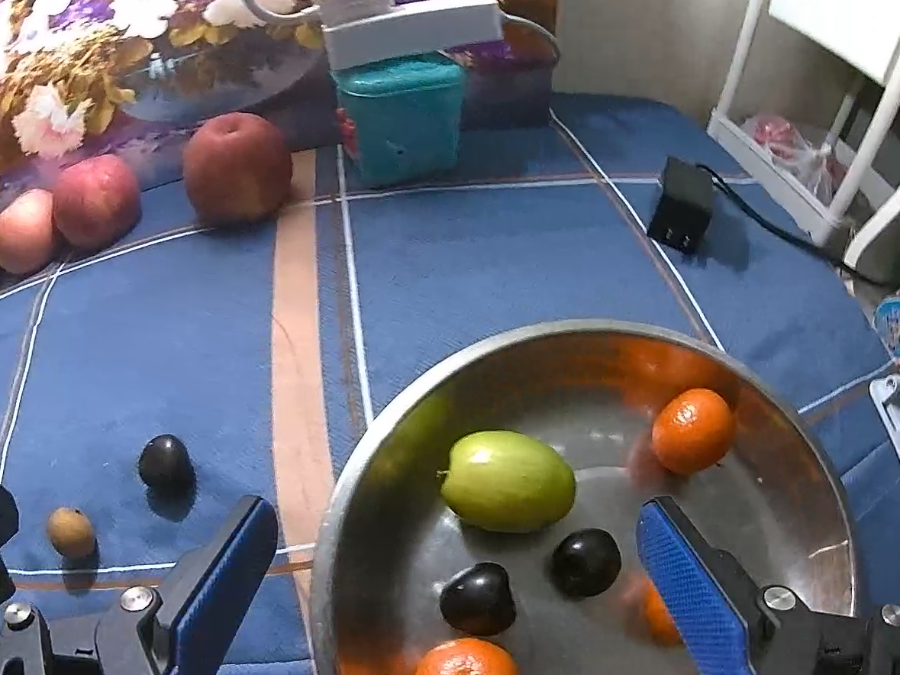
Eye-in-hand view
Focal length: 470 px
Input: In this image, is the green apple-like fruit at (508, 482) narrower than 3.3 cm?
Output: no
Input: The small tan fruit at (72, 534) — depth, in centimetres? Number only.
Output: 15
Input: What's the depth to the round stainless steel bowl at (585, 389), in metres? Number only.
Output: 0.22
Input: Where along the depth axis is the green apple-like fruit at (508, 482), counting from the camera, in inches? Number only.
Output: 6
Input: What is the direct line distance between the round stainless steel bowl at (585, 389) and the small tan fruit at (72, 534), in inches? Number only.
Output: 10
